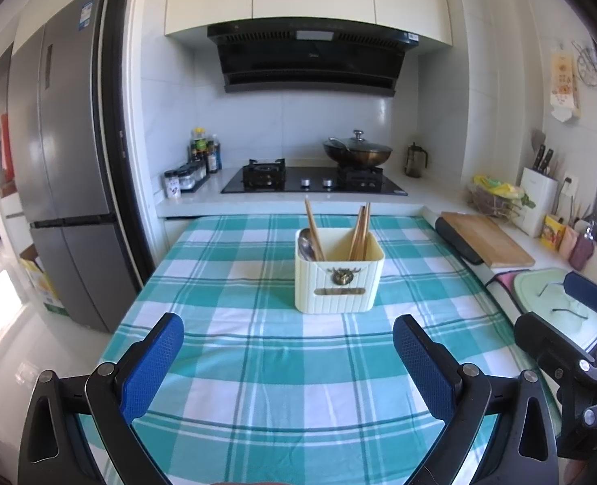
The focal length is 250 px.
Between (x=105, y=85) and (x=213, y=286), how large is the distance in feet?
2.56

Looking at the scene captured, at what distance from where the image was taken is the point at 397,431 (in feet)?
0.84

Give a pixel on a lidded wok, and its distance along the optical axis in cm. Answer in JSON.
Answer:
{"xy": [357, 151], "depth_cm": 93.6}

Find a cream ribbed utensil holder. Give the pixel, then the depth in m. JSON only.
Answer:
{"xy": [340, 278], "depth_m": 0.430}

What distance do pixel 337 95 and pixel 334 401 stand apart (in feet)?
4.42

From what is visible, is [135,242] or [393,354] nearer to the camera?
[393,354]

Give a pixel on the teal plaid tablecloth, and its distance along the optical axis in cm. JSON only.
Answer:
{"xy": [249, 361], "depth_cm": 37.4}

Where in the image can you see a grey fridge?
[66, 171]

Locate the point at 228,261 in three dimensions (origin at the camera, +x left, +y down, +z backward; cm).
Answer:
(18.2, 4.9, -63.0)

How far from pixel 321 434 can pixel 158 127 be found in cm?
107.4

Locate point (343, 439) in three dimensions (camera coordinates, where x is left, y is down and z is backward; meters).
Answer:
(-0.065, 0.266, -0.257)

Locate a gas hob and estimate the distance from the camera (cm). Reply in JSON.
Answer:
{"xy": [313, 181], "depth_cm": 105.7}

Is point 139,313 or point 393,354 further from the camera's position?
point 139,313

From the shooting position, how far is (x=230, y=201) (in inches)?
34.06

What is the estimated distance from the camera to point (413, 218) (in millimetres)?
873

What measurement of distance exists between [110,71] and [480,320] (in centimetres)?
127.0

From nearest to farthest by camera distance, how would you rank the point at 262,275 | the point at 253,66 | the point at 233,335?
the point at 233,335 < the point at 262,275 < the point at 253,66

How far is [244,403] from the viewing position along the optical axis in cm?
30.7

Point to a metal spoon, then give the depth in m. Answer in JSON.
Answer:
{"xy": [308, 246], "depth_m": 0.512}

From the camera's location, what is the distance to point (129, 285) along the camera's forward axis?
3.115ft

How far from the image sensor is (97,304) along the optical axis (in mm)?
1030

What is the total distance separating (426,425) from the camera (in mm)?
257

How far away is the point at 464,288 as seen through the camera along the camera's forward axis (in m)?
0.52
